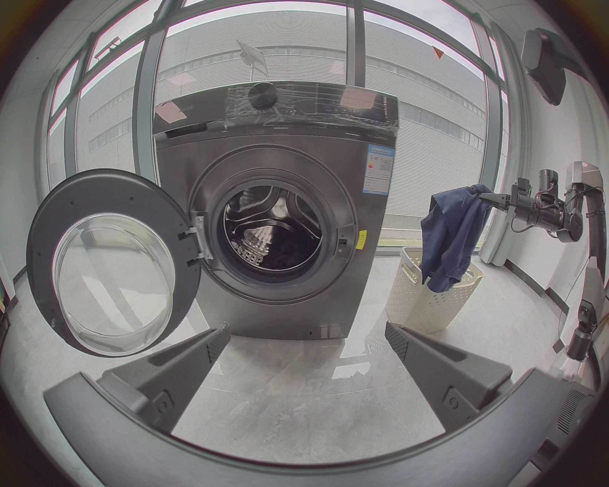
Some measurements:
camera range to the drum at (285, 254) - 57.7 cm
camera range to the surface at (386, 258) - 126.0 cm
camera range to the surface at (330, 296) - 50.1 cm
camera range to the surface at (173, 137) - 28.2 cm
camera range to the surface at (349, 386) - 45.4 cm
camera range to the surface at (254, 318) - 54.7 cm
